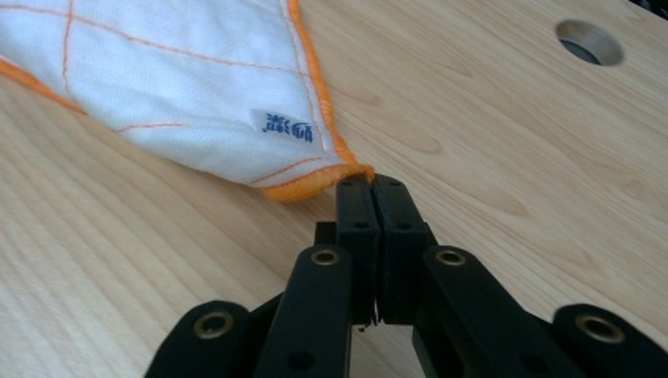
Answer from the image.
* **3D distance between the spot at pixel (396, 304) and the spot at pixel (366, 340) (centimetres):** 5.3
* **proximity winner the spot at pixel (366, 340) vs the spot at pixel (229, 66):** spot at pixel (366, 340)
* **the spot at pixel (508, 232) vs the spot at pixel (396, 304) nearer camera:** spot at pixel (396, 304)
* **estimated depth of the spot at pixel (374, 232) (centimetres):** 7.9
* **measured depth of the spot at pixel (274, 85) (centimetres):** 17.4
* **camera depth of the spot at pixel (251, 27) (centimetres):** 19.2
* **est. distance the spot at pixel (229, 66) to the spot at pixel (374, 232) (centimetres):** 13.5
